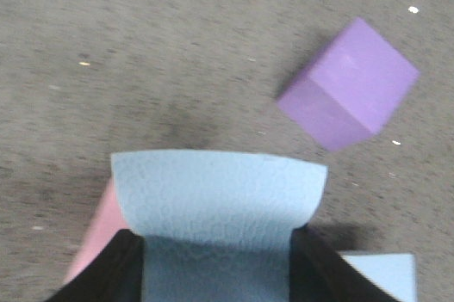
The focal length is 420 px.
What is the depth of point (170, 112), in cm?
30.6
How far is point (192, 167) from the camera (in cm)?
11.4
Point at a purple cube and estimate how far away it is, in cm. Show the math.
Location: (345, 95)
Edge pixels: (310, 134), (390, 45)
Span in pixels = sqrt((390 - 310)^2 + (134 - 45)^2) = 120 px
Physical span: about 8.2 cm
Distance from the camera = focal length * physical span / span in pixels = 420 * 8.2 / 120 = 28.7 cm
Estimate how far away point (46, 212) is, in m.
0.27
